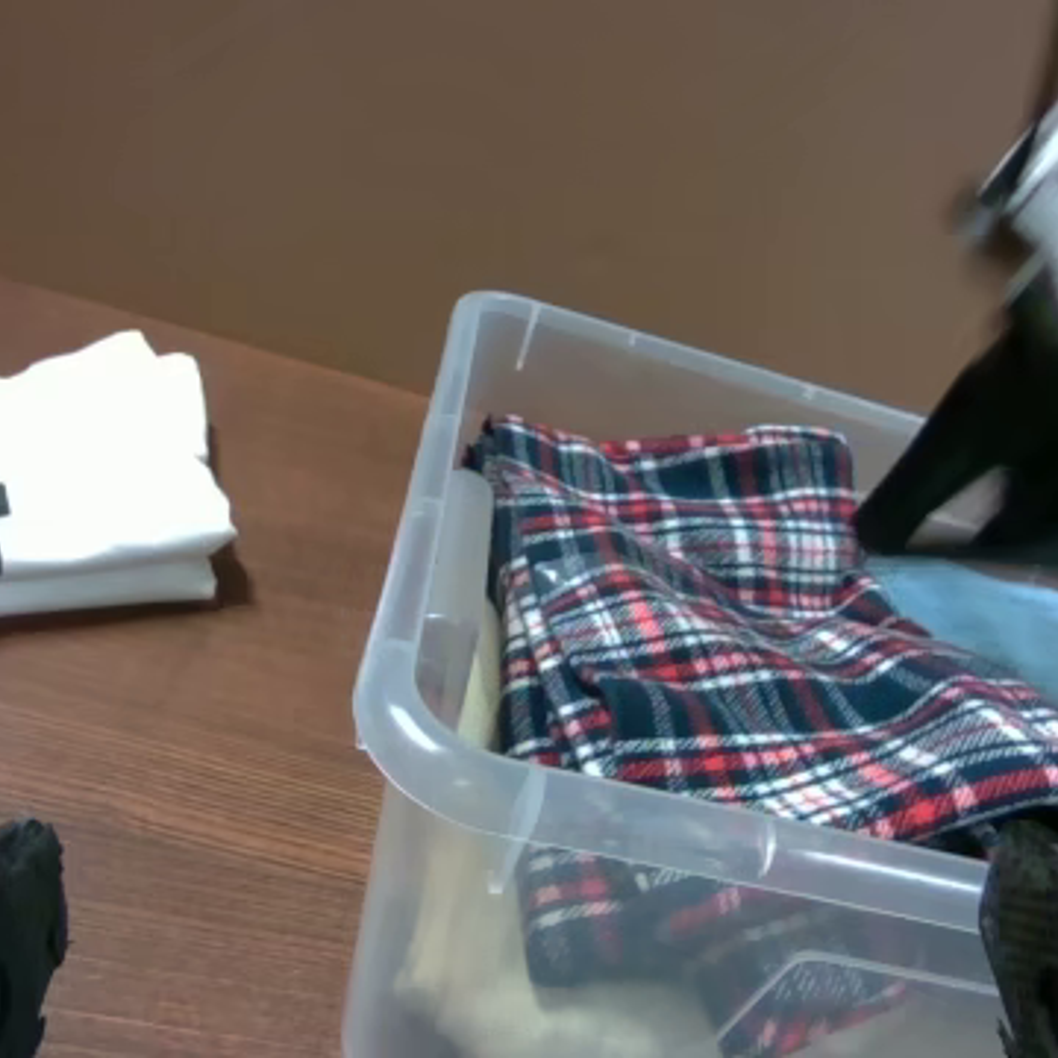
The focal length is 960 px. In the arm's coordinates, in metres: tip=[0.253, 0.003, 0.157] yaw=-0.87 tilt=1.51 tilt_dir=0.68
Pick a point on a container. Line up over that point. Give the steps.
Container: pixel (427, 692)
Spot straight below the gripper: below the image
Offset right in the image ≈ -0.007 m
Offset up in the image ≈ 0.074 m
Image right, in the arm's axes = (cos(yaw), sin(yaw)) = (cos(-0.87), sin(-0.87)) = (0.645, -0.764)
Image up, in the arm's axes = (-sin(yaw), cos(yaw)) = (0.764, 0.645)
Move = offset right * image right + offset up * image up = -0.007 * (0.645, -0.764) + 0.074 * (0.764, 0.645) = (0.052, 0.053) m
Target = tip + move = (0.253, 0.003) + (0.052, 0.053) = (0.305, 0.056) m
Distance to move = sqrt(0.052^2 + 0.053^2) = 0.074 m
Lined up already (within 0.02 m)? 0.074 >= 0.02, so no
